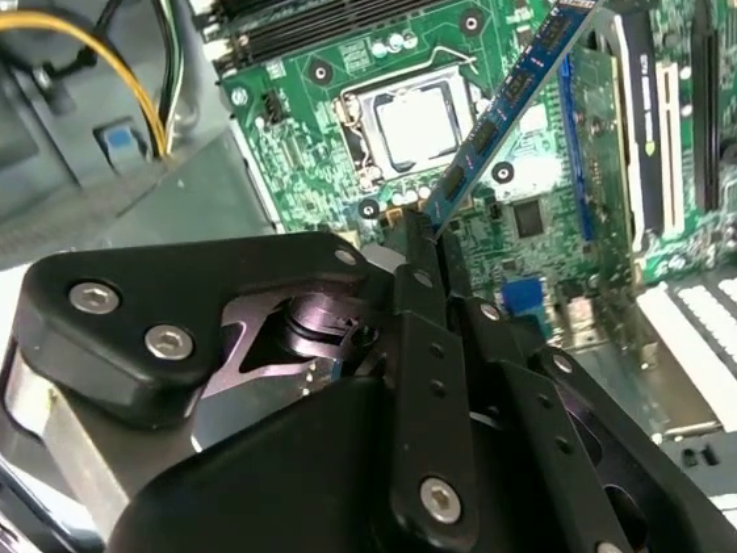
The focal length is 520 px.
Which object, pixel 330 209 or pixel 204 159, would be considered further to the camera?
pixel 330 209

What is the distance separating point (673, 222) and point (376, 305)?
220 millimetres

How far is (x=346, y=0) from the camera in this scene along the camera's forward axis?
0.236m

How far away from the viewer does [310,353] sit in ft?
0.376

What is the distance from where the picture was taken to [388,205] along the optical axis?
0.287m

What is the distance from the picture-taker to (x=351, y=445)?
0.076 m

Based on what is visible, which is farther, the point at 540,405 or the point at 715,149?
the point at 715,149

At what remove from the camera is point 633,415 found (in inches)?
8.83

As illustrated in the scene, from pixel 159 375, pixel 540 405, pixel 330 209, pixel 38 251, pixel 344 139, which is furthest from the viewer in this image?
pixel 330 209

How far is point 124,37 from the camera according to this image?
264 millimetres

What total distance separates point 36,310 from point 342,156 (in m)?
0.219

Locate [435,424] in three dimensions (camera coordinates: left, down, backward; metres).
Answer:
(-0.010, 0.022, -0.076)

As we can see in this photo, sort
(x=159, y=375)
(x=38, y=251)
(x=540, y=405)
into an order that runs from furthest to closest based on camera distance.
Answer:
(x=38, y=251) → (x=540, y=405) → (x=159, y=375)

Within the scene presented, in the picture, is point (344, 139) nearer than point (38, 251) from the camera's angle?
No

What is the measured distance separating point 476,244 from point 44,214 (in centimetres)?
21.4

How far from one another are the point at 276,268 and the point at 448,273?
58mm

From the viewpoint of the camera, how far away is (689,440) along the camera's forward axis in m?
0.203

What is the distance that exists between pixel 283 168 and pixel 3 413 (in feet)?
0.703

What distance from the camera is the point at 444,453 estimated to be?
2.82 inches

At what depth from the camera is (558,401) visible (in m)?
0.097

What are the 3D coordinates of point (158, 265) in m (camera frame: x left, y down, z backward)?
(0.035, -0.002, -0.088)

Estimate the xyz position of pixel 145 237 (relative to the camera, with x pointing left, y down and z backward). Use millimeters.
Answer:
(79, -14, -186)

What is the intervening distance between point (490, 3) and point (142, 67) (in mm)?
177
